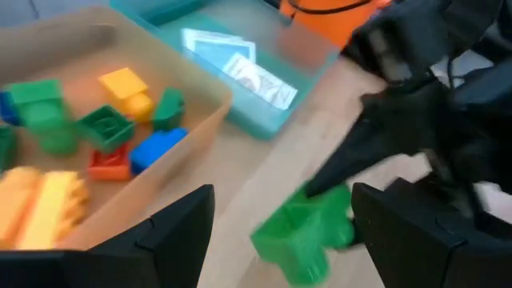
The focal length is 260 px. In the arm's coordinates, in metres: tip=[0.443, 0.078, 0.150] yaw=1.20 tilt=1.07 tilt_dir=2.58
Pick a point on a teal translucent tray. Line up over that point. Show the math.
Teal translucent tray: pixel (296, 54)
Going straight down, the gripper lands at: (215, 275)
Offset right in the picture: about 0.087 m
Offset up in the picture: about 0.315 m
Picture right, in the arm's axes = (cos(yaw), sin(yaw)) = (cos(1.20), sin(1.20)) = (0.362, 0.932)
Picture up, in the arm's axes = (-sin(yaw), cos(yaw)) = (-0.932, 0.362)
Move = offset right * picture right + offset up * picture up = 0.087 * (0.362, 0.932) + 0.315 * (-0.932, 0.362) = (-0.262, 0.195) m
New position = tip + move = (0.443, 0.078) + (-0.262, 0.195) = (0.181, 0.273) m
Length of the move = sqrt((-0.262)^2 + 0.195^2) = 0.327 m
Lined up already (within 0.02 m)? 0.327 >= 0.02, so no
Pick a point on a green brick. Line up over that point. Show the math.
Green brick: pixel (170, 111)
Going straight down, the gripper lands at: (215, 275)
Offset right in the picture: about -0.069 m
Offset up in the picture: about 0.138 m
Picture right, in the arm's axes = (cos(yaw), sin(yaw)) = (cos(1.20), sin(1.20)) = (0.362, 0.932)
Picture up, in the arm's axes = (-sin(yaw), cos(yaw)) = (-0.932, 0.362)
Move = offset right * picture right + offset up * picture up = -0.069 * (0.362, 0.932) + 0.138 * (-0.932, 0.362) = (-0.154, -0.014) m
New position = tip + move = (0.443, 0.078) + (-0.154, -0.014) = (0.289, 0.064) m
Length of the move = sqrt((-0.154)^2 + (-0.014)^2) = 0.155 m
Lined up already (within 0.02 m)? 0.155 >= 0.02, so no
